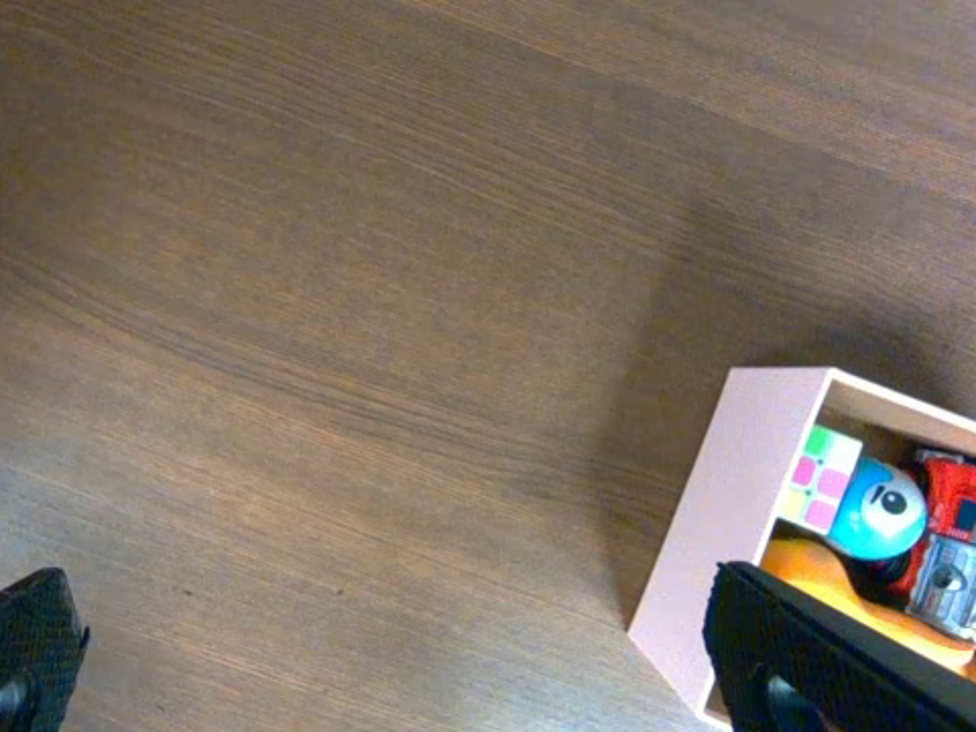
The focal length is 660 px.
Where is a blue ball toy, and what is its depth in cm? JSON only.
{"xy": [879, 521], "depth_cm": 36.9}
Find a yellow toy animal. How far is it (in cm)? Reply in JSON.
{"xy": [802, 562], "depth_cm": 37.3}
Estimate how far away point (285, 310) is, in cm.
43.3
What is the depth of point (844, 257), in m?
0.43
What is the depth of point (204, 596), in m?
0.43
